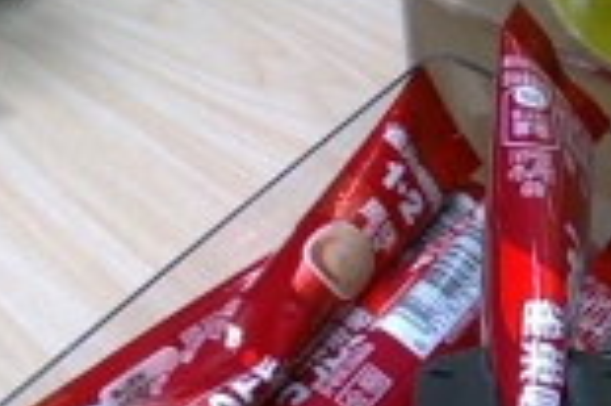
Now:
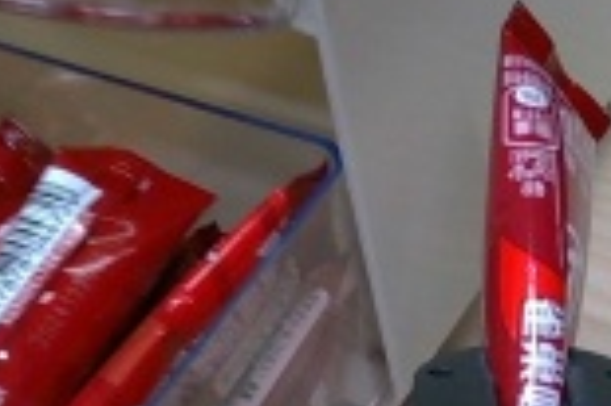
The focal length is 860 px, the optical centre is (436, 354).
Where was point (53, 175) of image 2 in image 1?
out of view
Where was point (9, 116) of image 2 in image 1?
hidden
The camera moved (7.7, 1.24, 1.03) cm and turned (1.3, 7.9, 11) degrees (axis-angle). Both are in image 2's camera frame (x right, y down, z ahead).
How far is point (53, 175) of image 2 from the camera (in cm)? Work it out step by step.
Same point in image 1: out of view, so can't triangulate
Depth: about 13.8 cm
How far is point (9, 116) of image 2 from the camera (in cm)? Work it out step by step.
Same point in image 1: hidden, so can't triangulate
Depth: about 17.9 cm
